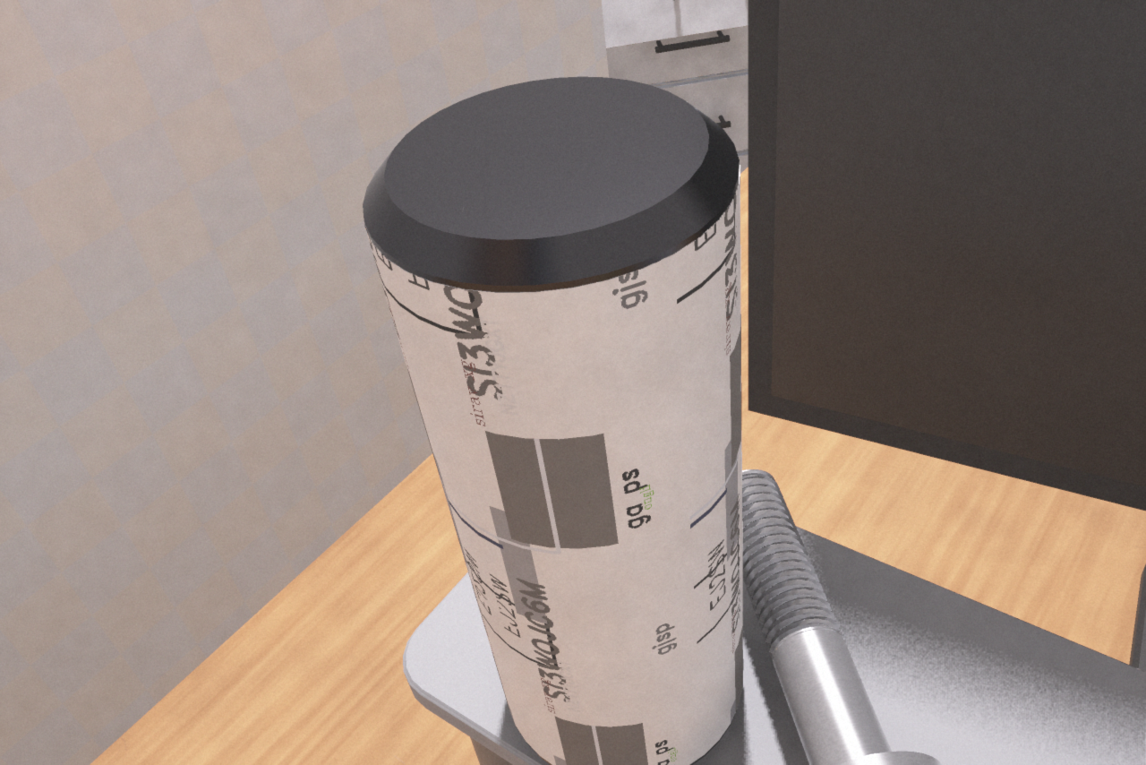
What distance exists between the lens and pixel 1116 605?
40.9 centimetres

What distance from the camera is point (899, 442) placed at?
0.347 m

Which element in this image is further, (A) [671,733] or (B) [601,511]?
(A) [671,733]

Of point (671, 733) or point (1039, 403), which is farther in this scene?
point (1039, 403)

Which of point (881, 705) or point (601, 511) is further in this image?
point (881, 705)

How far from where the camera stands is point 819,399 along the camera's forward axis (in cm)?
35.1

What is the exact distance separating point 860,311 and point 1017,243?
0.054 meters

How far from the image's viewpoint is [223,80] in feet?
2.100

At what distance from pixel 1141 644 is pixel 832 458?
0.504 ft

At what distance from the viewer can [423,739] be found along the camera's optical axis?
400 millimetres

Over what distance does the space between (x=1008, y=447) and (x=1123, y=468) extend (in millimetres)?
33

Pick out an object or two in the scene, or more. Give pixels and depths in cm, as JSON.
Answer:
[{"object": "can", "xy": [582, 399], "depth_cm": 13.2}]

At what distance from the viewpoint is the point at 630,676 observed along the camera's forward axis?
176 mm

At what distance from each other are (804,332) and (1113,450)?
0.331 ft

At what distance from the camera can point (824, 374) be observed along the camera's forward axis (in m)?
0.343

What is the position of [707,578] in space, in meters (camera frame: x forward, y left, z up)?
(0.169, -0.023, -0.033)

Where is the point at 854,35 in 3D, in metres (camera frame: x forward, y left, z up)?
(0.263, -0.075, 0.092)

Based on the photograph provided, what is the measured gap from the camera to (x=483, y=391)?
134 millimetres
